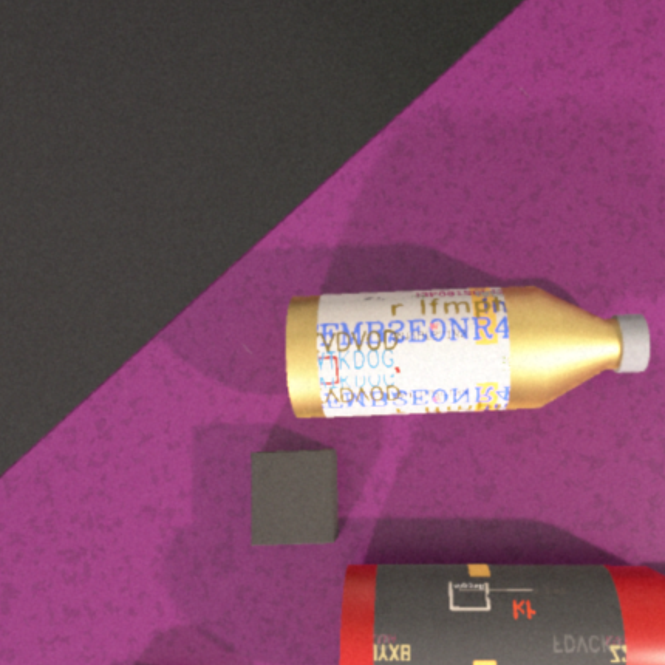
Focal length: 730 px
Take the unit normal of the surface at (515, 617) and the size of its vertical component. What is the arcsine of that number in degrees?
62
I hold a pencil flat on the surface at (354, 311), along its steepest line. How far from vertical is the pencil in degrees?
54
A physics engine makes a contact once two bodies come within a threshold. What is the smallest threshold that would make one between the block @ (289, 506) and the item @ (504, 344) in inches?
0.7
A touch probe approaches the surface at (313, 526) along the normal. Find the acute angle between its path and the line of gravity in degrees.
0
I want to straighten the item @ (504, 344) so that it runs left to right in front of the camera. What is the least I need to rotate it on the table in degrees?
2
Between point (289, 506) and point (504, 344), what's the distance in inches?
5.5
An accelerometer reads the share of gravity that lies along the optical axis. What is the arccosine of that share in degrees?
11
